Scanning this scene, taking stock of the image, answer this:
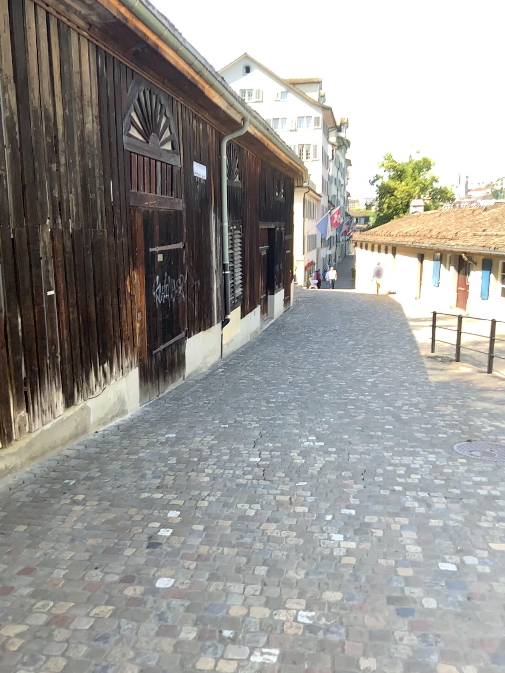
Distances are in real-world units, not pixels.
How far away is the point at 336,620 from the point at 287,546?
808 mm

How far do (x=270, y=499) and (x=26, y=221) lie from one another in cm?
300

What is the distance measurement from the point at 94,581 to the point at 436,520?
7.25 feet

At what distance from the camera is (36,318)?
4.82 meters

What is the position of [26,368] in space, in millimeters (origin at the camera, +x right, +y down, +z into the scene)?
(-1909, 282, 4703)

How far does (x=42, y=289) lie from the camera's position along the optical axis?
4.87m

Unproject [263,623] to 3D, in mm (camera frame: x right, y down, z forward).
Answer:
(44, 1328, 2576)

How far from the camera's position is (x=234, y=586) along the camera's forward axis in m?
2.91

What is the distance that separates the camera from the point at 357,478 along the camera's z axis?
4.57m

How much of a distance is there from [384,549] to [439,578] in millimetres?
399

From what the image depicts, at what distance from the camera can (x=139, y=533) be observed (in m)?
3.53

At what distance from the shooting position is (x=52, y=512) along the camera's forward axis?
3.86 metres

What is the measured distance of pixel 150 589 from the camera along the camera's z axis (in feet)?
9.43

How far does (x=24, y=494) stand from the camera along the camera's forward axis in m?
4.19

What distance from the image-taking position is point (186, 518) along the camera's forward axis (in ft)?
12.5

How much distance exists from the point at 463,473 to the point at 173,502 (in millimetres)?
2432

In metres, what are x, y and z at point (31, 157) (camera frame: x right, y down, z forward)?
(-1.87, -1.49, 4.71)
